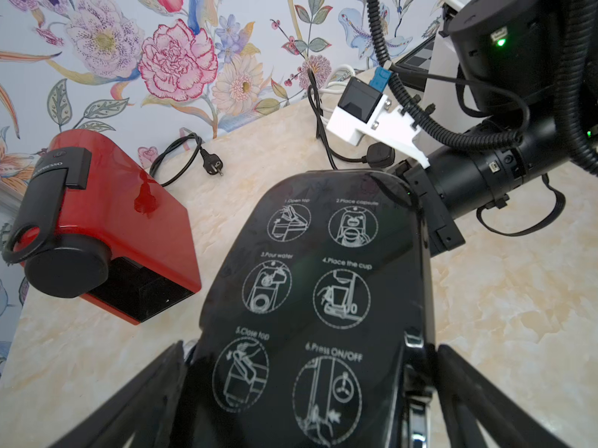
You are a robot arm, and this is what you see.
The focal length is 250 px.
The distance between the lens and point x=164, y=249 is 35.1 cm.
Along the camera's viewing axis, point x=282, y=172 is 49.6 cm out.
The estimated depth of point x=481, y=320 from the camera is 28.6 cm.
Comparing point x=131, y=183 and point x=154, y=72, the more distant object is point x=154, y=72.
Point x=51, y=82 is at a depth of 47.1 cm.
